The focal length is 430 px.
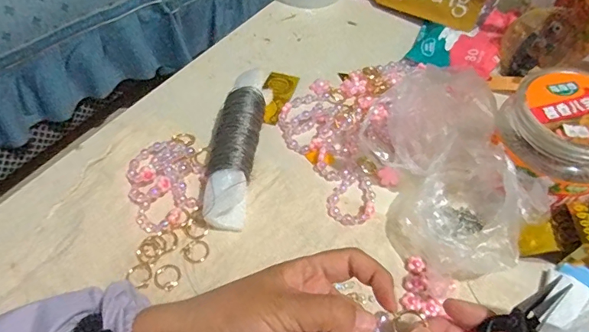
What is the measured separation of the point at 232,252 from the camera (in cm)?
39.5

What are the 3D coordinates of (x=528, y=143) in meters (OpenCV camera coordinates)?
(0.198, -0.019, 0.369)

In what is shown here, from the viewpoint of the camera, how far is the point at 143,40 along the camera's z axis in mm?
1023

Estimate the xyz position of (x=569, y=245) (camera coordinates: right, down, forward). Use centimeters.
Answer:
(23.4, 6.8, 36.9)

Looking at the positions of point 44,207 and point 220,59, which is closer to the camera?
point 44,207

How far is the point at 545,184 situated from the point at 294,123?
0.815 feet

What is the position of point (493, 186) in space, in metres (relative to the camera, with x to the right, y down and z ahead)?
(0.182, 0.019, 0.397)

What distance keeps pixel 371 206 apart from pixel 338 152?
0.08 metres

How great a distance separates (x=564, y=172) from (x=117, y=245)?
1.281 ft

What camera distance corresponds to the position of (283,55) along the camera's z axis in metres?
0.57

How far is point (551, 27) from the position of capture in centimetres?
50.5

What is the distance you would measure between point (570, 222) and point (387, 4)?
382mm

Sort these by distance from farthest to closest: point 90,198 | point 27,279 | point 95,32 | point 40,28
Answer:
point 95,32
point 40,28
point 90,198
point 27,279

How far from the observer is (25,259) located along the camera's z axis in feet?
1.26

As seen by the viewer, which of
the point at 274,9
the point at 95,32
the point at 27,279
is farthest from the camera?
the point at 95,32

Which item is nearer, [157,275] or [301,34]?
[157,275]

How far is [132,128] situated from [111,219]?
11.4 cm

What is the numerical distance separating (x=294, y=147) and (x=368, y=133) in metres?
0.08

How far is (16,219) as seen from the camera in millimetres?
414

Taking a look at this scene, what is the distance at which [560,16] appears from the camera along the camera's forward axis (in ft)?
1.63

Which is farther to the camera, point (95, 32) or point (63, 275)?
point (95, 32)

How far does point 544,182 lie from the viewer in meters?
0.37

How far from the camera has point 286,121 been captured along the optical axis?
48.1 centimetres
